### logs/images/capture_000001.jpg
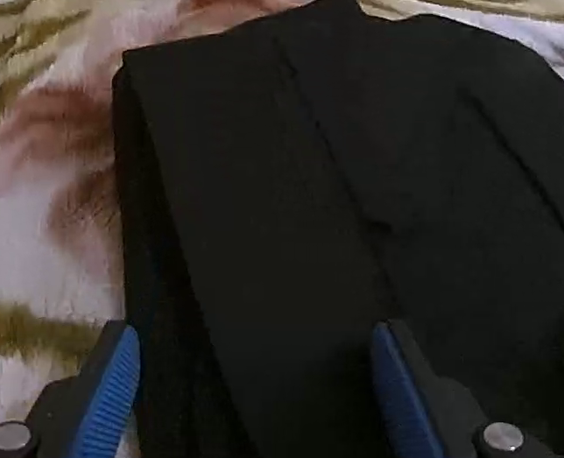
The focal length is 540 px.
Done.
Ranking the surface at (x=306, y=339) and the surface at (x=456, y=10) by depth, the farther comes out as the surface at (x=456, y=10).
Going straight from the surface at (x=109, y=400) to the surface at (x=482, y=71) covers 18.5 cm.
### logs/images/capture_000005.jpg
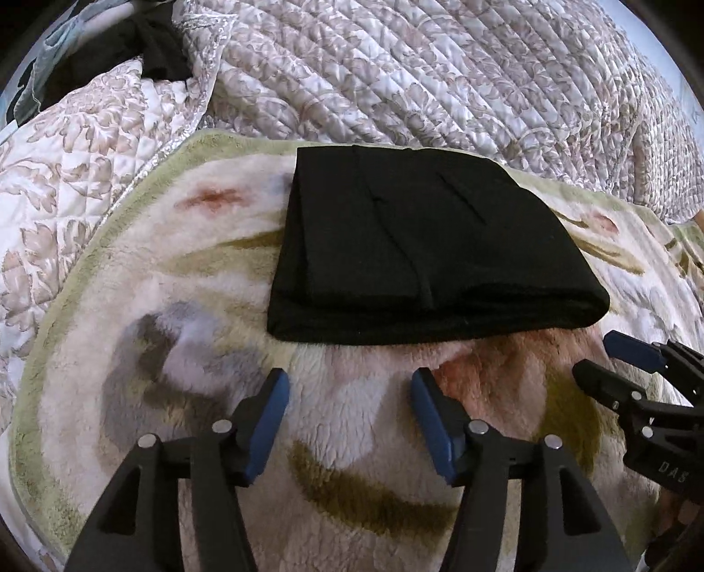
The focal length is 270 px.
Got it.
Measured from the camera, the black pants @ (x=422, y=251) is 13.5 cm away.
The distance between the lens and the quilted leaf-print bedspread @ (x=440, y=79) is 27.3 cm.
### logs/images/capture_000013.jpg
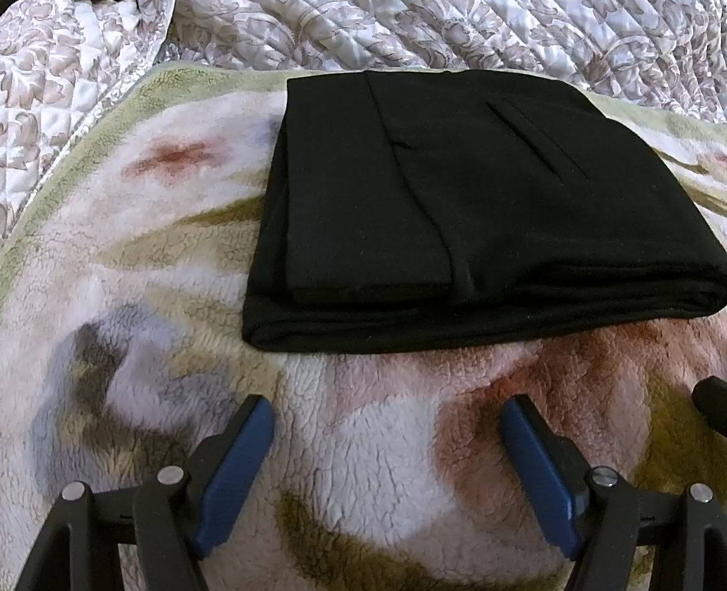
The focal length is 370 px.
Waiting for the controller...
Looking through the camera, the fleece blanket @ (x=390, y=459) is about 10.4 cm away.
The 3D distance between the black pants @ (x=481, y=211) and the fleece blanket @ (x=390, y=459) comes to 9.0 cm.
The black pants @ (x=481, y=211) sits 12.7 cm from the camera.
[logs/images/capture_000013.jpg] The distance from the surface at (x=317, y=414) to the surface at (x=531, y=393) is 7.2 cm.
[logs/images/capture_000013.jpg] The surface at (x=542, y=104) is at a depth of 17.5 cm.
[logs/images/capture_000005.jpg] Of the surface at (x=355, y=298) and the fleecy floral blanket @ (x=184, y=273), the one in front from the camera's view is the surface at (x=355, y=298).
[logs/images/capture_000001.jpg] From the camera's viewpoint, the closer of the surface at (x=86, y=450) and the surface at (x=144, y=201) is the surface at (x=86, y=450).
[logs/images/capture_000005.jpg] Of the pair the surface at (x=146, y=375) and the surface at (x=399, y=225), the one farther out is the surface at (x=399, y=225).
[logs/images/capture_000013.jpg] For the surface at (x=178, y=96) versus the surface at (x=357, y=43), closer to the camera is the surface at (x=178, y=96).
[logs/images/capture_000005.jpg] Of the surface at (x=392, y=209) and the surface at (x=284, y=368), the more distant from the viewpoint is the surface at (x=392, y=209).
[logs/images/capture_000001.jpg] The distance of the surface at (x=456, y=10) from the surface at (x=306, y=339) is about 26.4 cm.
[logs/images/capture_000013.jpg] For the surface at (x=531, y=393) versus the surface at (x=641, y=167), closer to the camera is the surface at (x=531, y=393).
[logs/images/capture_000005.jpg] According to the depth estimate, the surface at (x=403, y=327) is 12.9 cm from the camera.
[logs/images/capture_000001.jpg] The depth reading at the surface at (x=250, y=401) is 11.6 cm.
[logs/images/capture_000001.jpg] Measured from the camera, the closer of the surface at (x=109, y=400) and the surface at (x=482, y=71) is the surface at (x=109, y=400).
